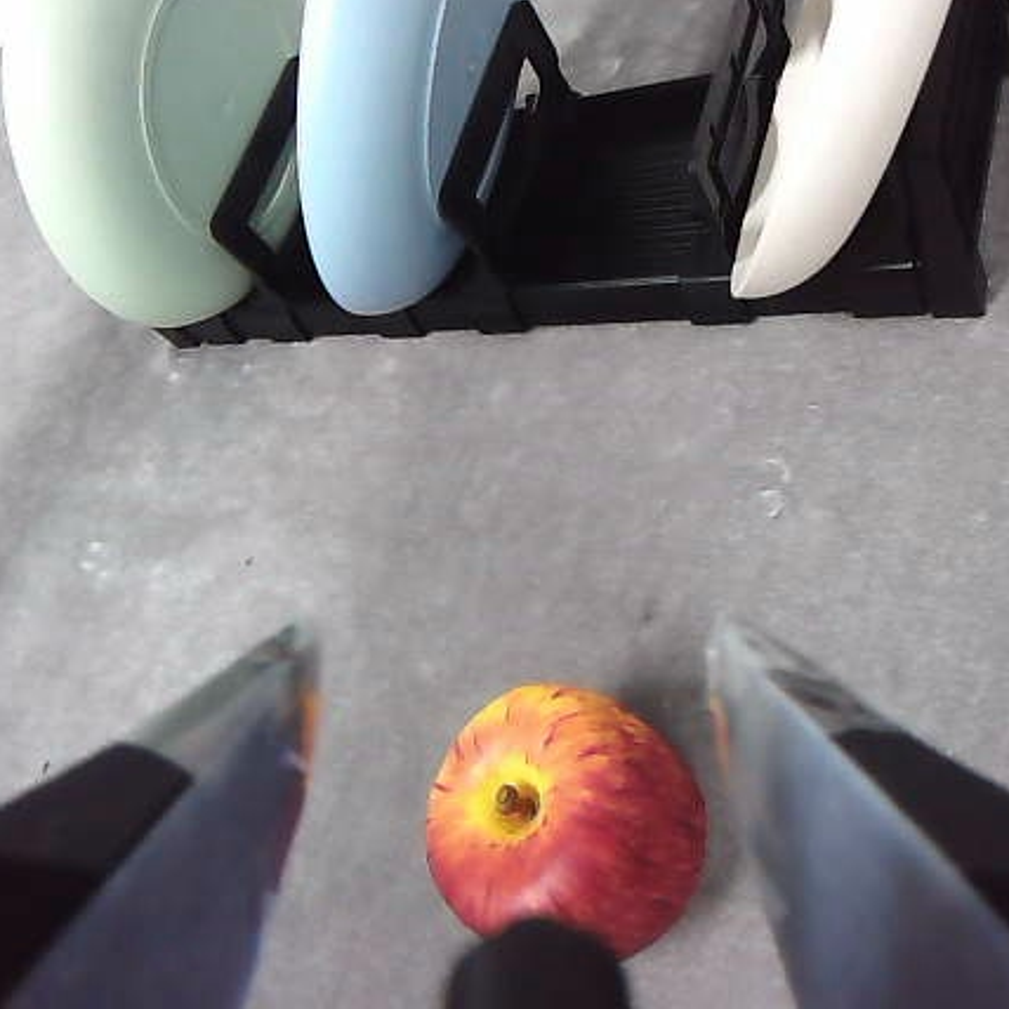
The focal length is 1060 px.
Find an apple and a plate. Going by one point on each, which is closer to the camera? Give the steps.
Apple: pixel (566, 814), depth ≈ 26.2 cm
Plate: pixel (154, 24), depth ≈ 40.8 cm
Depths: 26.2 < 40.8
Answer: apple
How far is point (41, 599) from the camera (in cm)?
50.9
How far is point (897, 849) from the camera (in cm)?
8.5
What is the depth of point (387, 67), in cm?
32.0
